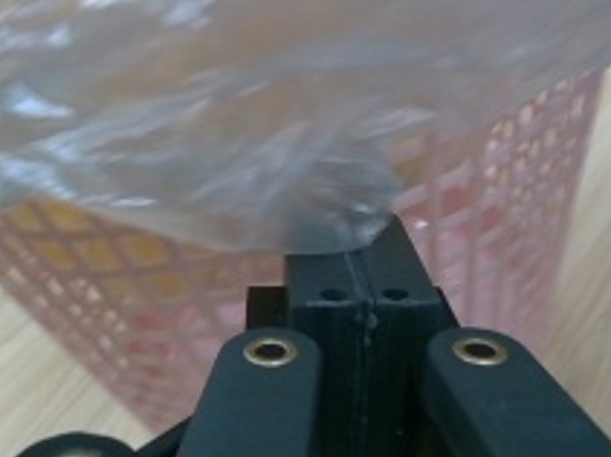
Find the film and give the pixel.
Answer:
[311, 209]

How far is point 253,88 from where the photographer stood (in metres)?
0.100

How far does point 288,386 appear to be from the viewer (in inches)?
2.76

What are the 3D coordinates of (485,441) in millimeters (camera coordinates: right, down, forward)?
(17, 21, 61)

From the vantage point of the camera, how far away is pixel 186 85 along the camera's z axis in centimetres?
10.0

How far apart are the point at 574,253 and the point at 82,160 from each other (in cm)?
27.6

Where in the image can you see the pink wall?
(525, 189)

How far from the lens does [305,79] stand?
0.327ft

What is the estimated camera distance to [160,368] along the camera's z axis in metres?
0.201

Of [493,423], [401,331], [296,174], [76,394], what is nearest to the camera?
[493,423]

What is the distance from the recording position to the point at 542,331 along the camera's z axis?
263mm

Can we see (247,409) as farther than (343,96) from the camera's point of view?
No

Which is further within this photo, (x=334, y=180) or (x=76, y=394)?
(x=76, y=394)

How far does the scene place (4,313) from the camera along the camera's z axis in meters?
0.394

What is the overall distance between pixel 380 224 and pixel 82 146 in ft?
0.179

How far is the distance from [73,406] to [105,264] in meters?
0.189

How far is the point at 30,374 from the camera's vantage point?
1.131 feet

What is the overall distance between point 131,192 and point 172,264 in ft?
0.177

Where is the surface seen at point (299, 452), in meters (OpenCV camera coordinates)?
(-0.001, 0.021, 0.060)
